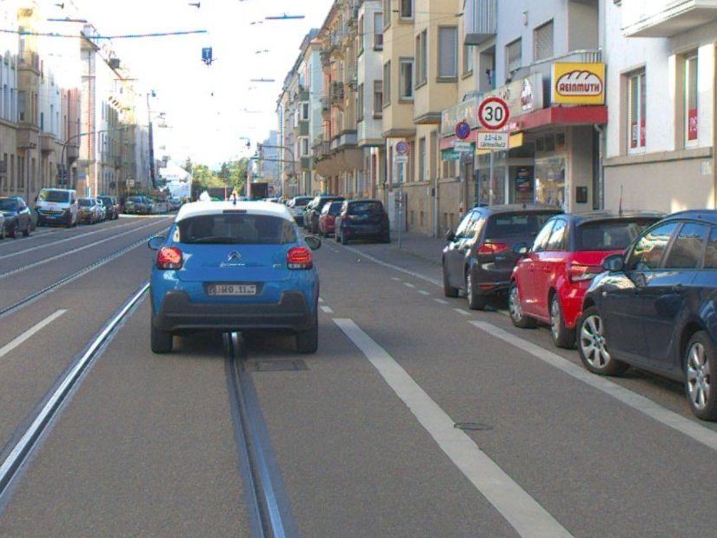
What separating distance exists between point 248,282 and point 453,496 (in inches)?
237

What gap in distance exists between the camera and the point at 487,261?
20.2m

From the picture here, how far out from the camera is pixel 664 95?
25.4 m

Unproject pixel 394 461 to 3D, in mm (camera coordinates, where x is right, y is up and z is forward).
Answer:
(207, -1078, 8386)

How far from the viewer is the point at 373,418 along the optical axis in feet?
32.9

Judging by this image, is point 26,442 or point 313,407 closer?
point 26,442

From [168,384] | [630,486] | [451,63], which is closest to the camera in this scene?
[630,486]

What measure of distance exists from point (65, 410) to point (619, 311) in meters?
5.21

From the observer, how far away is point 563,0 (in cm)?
3277

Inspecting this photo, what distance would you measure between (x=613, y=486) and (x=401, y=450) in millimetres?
1438

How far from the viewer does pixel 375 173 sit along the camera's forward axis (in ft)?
251

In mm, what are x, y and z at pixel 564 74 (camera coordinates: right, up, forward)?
(4189, 3801, 28816)

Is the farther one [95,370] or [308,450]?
[95,370]

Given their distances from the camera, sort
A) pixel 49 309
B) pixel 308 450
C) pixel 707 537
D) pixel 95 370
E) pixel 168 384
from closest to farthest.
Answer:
pixel 707 537 < pixel 308 450 < pixel 168 384 < pixel 95 370 < pixel 49 309

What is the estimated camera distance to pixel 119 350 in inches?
554

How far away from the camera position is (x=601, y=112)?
28.9 meters

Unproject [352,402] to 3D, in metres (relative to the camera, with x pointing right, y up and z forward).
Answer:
(-0.05, -0.96, 10.74)

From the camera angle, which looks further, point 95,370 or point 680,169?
point 680,169

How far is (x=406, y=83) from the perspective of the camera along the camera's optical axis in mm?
58525

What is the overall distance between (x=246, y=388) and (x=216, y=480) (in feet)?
12.8

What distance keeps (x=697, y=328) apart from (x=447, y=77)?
122 feet

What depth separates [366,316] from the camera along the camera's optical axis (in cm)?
1861

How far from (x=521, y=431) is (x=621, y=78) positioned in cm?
1953
